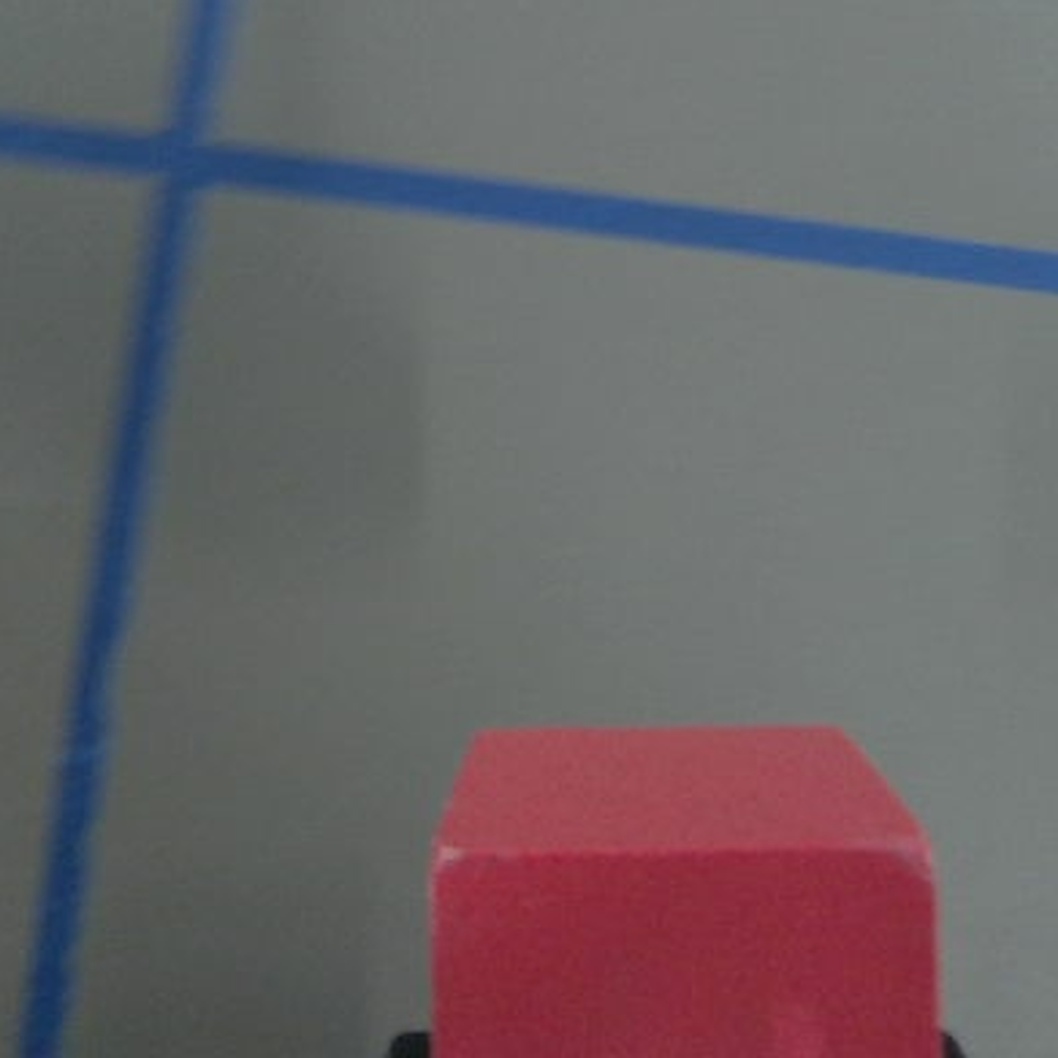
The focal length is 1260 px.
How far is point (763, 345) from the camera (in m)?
0.316
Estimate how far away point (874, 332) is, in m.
0.318
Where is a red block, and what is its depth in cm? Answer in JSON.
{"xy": [657, 893], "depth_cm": 12.4}
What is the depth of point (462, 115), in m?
0.314
